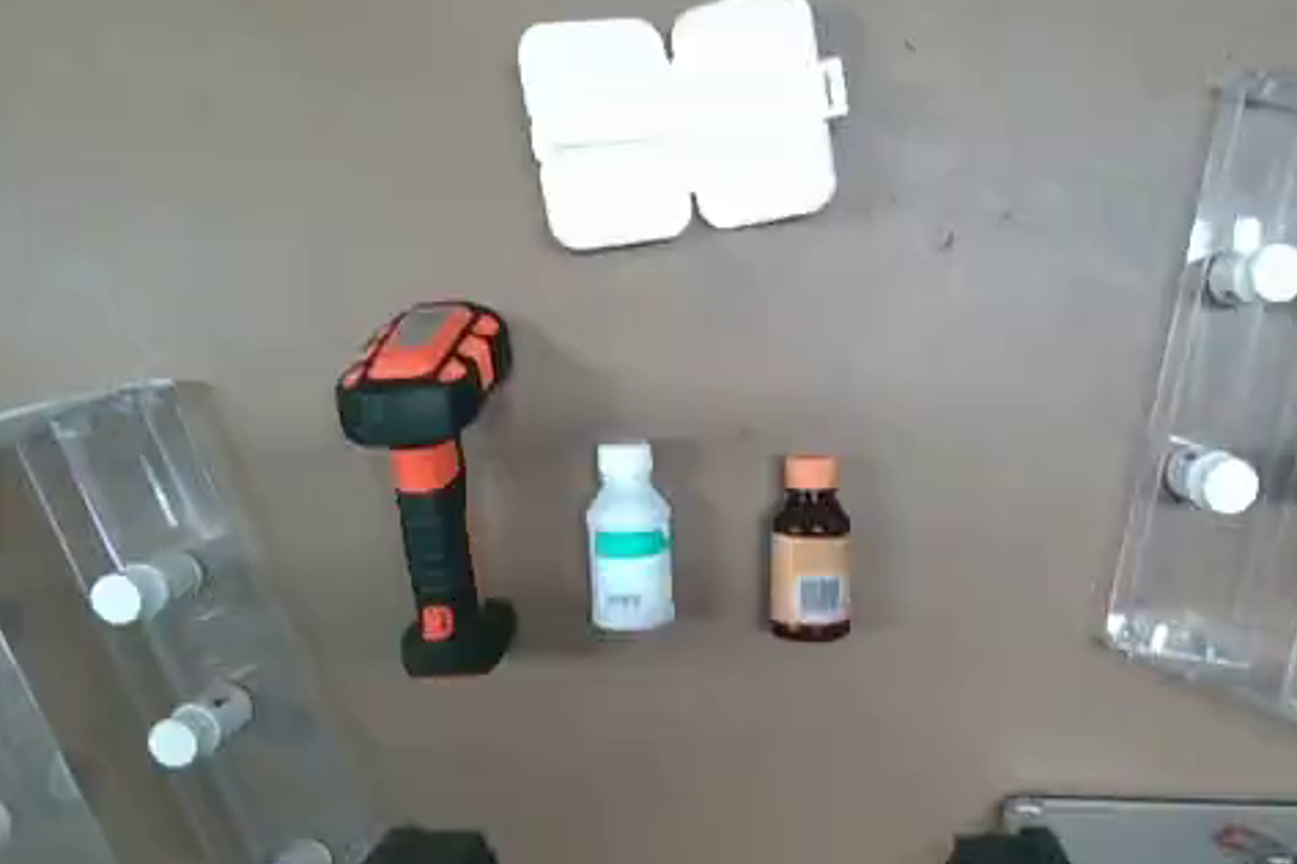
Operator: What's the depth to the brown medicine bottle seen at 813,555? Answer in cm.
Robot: Around 56.0 cm
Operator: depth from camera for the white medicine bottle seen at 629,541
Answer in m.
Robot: Around 0.560 m
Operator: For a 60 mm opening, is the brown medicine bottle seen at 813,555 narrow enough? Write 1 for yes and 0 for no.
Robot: 1
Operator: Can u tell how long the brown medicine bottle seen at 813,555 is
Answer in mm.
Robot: Around 98 mm
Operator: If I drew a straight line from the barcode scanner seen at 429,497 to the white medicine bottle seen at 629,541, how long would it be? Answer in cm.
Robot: Around 10.3 cm
